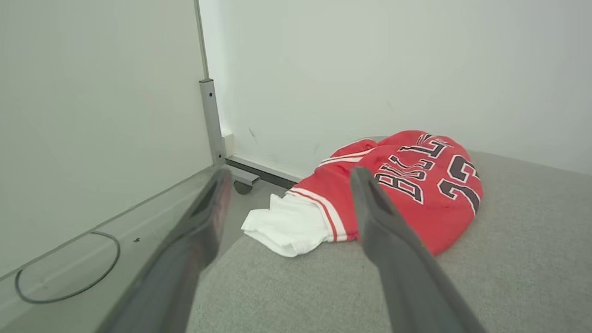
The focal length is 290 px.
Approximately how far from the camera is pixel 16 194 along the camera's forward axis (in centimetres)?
58.1

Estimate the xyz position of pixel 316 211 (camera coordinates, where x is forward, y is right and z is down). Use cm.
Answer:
(35.3, 2.4, 5.3)

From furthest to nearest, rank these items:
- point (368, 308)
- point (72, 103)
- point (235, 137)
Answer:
point (235, 137)
point (72, 103)
point (368, 308)

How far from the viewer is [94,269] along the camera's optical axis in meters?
0.759

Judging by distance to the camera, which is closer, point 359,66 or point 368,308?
point 368,308

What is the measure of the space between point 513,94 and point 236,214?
2.445 feet

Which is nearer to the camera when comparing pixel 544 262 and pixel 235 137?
pixel 544 262

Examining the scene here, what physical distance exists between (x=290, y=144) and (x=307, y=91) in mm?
184

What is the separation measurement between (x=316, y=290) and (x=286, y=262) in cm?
4.5

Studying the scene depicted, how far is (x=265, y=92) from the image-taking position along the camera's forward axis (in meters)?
0.884

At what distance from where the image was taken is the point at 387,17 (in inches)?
24.43

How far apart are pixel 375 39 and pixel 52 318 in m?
0.987

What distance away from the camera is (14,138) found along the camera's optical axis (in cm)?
54.7

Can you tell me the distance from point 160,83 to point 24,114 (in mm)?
305

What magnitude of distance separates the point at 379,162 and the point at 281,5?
0.563 meters

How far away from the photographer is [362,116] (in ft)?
2.444

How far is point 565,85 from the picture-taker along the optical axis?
510 millimetres

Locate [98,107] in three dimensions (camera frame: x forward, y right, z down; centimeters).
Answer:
(65.9, -46.8, -13.9)

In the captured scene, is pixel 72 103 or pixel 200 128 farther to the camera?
pixel 200 128

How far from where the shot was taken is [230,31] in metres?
0.863

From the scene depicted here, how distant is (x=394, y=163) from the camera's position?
395 millimetres

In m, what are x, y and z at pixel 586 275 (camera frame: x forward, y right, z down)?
(0.257, 0.256, 0.096)

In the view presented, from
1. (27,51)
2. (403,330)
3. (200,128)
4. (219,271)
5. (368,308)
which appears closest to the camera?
(403,330)
